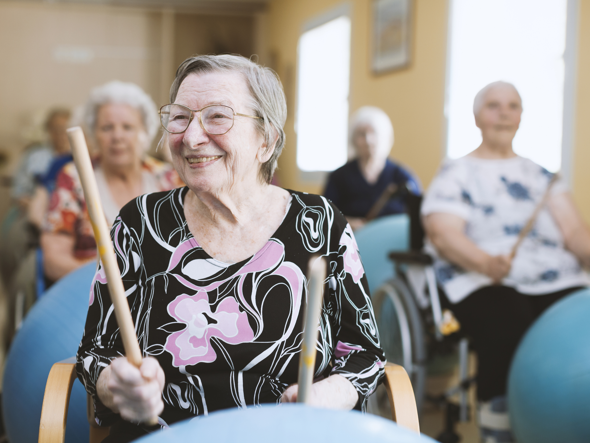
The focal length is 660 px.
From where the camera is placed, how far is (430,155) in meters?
4.31

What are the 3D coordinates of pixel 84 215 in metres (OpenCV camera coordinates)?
(-0.73, -0.02, 2.29)

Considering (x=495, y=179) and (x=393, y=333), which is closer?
(x=495, y=179)

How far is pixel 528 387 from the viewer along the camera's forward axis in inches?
70.1

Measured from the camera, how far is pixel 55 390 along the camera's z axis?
1132mm

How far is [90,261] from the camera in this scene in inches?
80.2

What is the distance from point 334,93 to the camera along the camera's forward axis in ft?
19.9

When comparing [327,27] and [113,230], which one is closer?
[113,230]

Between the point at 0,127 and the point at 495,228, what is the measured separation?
733cm

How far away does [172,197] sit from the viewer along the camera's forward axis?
1225 mm

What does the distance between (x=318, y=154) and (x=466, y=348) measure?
167 inches

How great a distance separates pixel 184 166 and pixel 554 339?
1.17 metres

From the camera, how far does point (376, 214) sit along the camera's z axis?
361 cm

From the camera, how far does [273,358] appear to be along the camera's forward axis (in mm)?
1105

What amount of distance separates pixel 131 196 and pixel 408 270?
1086mm

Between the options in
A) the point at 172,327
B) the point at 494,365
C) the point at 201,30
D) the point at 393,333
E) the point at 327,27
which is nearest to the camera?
the point at 172,327

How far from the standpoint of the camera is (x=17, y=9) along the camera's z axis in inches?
316

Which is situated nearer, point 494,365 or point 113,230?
point 113,230

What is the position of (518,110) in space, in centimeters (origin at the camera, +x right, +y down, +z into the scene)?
(67, -33, 197)

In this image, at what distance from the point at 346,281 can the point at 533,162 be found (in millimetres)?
1251

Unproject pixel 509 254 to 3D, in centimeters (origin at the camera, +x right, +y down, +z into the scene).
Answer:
(69, 11, 211)

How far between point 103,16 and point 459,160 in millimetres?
7046

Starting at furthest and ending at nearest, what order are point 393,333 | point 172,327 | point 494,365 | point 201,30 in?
point 201,30
point 393,333
point 494,365
point 172,327
